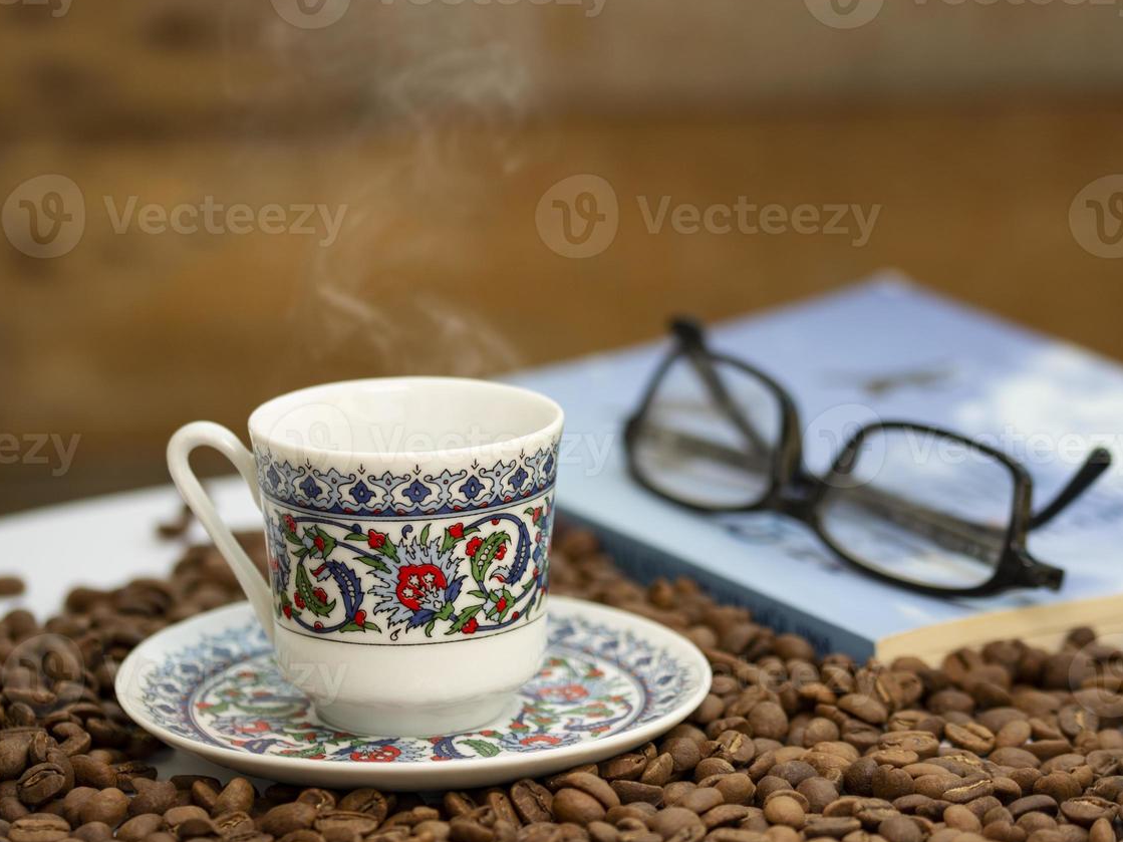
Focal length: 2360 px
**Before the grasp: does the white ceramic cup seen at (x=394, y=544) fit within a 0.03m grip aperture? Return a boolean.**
False

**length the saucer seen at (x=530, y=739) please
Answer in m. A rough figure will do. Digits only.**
0.12

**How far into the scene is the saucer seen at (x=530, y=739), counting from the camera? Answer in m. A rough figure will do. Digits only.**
0.49

